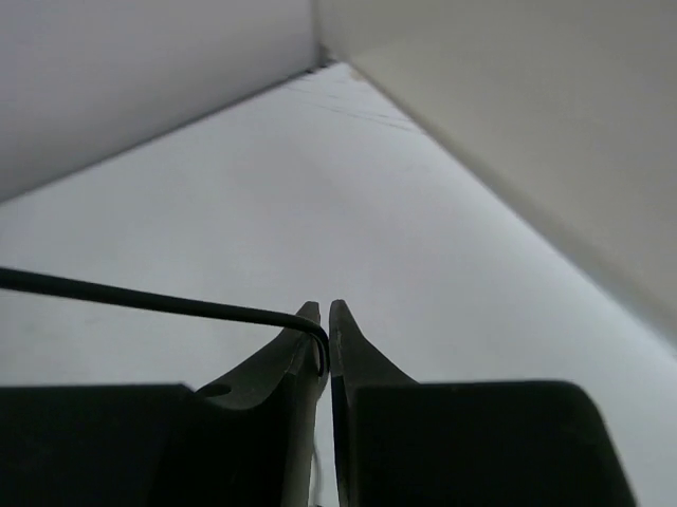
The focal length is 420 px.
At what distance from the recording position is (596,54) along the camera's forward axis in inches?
14.75

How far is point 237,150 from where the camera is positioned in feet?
2.168

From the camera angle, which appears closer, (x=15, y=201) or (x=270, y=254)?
(x=270, y=254)

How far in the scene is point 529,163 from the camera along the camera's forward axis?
0.511m

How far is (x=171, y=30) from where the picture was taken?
0.672 meters

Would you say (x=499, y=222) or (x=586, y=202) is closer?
(x=586, y=202)

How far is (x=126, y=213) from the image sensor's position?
60.4cm

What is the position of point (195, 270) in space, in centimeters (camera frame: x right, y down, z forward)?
(-18.8, 1.9, 53.9)

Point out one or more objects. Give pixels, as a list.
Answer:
- thin black cable [138,299]

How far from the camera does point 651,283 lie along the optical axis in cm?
44.9

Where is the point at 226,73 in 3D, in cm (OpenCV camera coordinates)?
(-21.2, -34.3, 77.6)

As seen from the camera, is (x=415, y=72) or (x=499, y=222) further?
(x=415, y=72)

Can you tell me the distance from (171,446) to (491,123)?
57.1 cm

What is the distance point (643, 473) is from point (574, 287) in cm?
19.4

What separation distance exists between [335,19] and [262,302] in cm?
52.7

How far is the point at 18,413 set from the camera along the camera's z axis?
3.2 centimetres

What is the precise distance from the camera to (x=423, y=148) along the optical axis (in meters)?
0.631

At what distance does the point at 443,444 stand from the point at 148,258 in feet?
1.928
